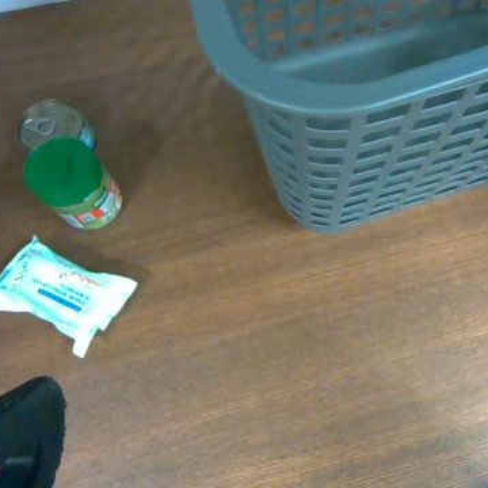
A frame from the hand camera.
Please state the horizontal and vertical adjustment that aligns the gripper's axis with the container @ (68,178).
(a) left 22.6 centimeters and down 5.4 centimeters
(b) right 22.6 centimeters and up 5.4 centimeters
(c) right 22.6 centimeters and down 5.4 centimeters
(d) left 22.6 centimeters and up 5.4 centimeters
(a)
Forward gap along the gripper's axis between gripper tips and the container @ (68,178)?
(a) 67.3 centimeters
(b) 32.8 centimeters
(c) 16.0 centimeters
(b)
